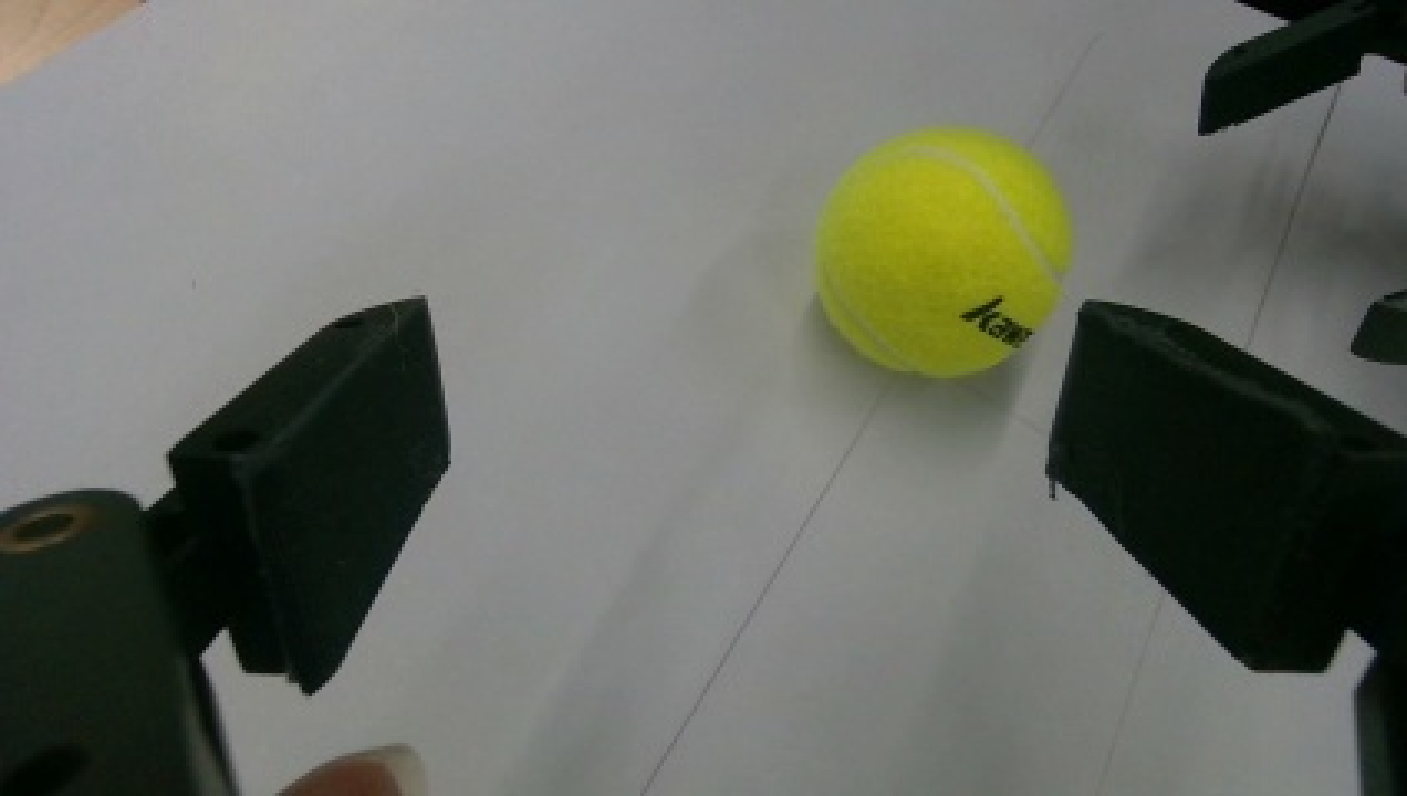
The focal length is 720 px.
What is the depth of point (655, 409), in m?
0.204
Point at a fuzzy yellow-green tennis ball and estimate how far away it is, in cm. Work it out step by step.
Location: (944, 237)
Opposite edges: (817, 253), (1070, 253)
Size in pixels = 1070 - 817 = 253 px
True size: about 6.1 cm
Distance from the camera = focal length * true size / size in pixels = 720 * 6.1 / 253 = 17.4 cm
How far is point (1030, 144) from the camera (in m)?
0.266
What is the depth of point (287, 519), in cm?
6.6
